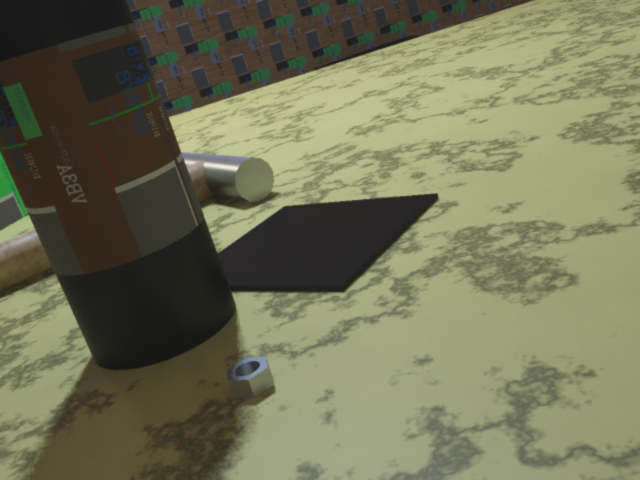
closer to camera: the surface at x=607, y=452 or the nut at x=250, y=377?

the surface at x=607, y=452

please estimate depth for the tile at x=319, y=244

approximately 12.7 inches

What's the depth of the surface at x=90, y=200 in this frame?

approximately 9.4 inches

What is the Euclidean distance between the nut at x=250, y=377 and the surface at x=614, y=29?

approximately 21.7 inches

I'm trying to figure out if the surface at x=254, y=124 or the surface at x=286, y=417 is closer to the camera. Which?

the surface at x=286, y=417

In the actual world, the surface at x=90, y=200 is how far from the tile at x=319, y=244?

approximately 4.5 inches

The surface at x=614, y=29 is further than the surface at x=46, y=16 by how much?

approximately 16.1 inches

